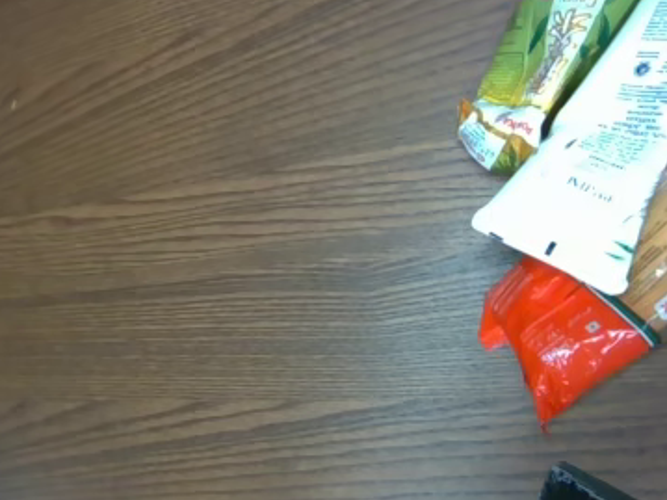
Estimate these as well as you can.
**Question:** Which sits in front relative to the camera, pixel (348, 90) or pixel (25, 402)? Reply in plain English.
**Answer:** Pixel (348, 90) is closest.

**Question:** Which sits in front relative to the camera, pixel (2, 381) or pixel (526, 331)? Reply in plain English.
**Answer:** Pixel (526, 331) is closest.

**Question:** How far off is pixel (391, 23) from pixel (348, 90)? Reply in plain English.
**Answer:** Around 50 mm.

